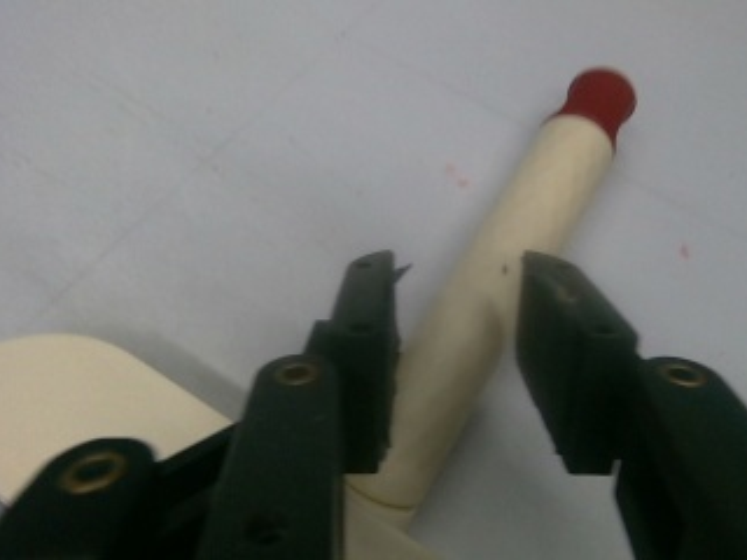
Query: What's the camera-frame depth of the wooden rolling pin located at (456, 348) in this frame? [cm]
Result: In this image, the depth of the wooden rolling pin located at (456, 348) is roughly 12.1 cm.
